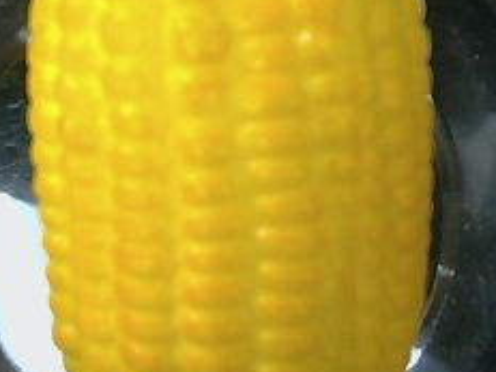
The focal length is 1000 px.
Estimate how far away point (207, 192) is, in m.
0.124
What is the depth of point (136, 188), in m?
0.127
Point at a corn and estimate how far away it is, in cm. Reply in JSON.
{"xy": [230, 115], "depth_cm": 12.3}
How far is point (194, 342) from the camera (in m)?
0.127
